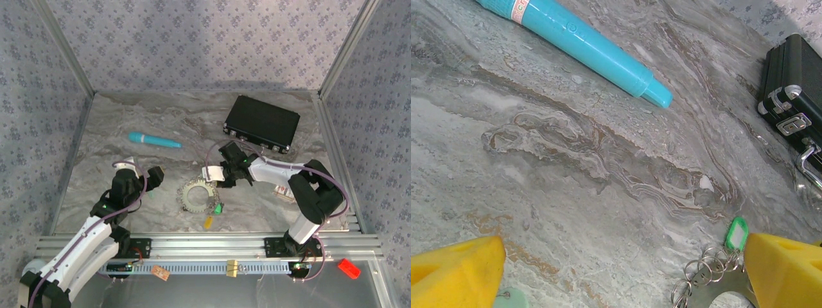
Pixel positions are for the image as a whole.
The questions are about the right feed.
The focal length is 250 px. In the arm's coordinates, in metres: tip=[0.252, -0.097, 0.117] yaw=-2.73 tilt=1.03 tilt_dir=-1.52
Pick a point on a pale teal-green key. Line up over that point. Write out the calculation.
Pale teal-green key: pixel (510, 299)
Spot straight below the gripper: (547, 265)
Gap right in the picture ~ -0.021 m
Gap up in the picture ~ -0.020 m
Picture right, in the arm's axes = (cos(yaw), sin(yaw)) = (cos(-2.73), sin(-2.73)) = (-0.916, -0.400)
Picture up, in the arm's axes = (-sin(yaw), cos(yaw)) = (0.400, -0.916)
Move = gap right * picture right + gap up * picture up = -0.021 * (-0.916, -0.400) + (-0.020) * (0.400, -0.916) = (0.011, 0.027) m
Target = tip + move = (0.252, -0.097) + (0.011, 0.027) = (0.263, -0.070) m
Length of the move = sqrt(0.011**2 + 0.027**2) = 0.029 m
Lined up before the move (within 0.02 m)? 0.029 >= 0.02, so no
